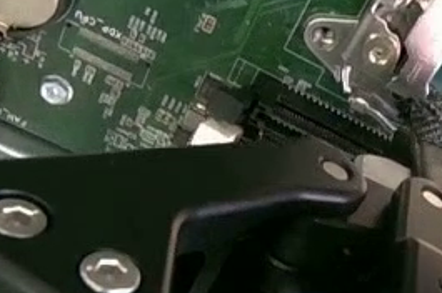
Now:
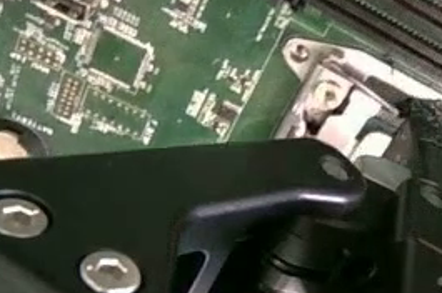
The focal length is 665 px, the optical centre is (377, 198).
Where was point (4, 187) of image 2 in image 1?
on the gripper
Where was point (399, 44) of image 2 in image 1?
out of view
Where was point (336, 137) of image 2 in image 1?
out of view
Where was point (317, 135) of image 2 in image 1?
out of view
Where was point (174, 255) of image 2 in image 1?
on the gripper
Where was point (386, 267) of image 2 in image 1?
on the gripper
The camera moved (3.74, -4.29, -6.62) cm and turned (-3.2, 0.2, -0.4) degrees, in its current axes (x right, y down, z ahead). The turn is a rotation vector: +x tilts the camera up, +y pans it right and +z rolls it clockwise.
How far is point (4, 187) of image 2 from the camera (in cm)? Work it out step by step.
In image 1: it moves with the camera, so can't triangulate
Depth by eye ≈ 7.6 cm
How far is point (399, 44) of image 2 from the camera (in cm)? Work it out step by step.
In image 1: out of view, so can't triangulate
Depth by eye ≈ 18.4 cm
